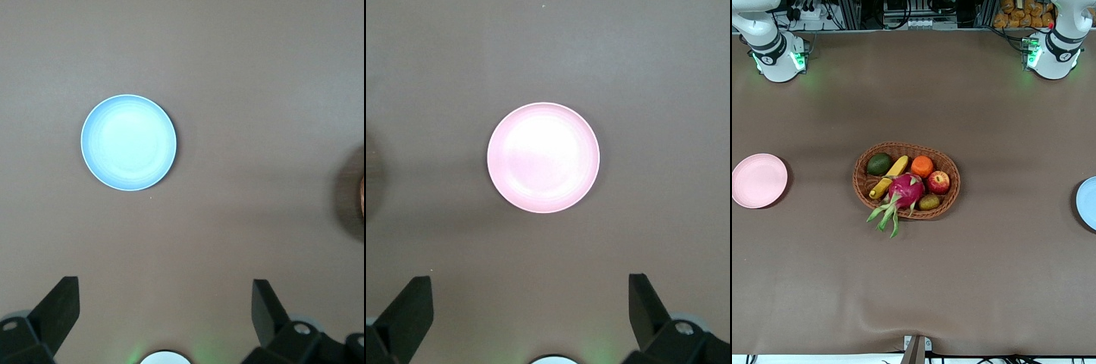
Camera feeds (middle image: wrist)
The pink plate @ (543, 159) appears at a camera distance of 60.0 centimeters.
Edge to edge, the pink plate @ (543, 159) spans 19.8 centimeters.
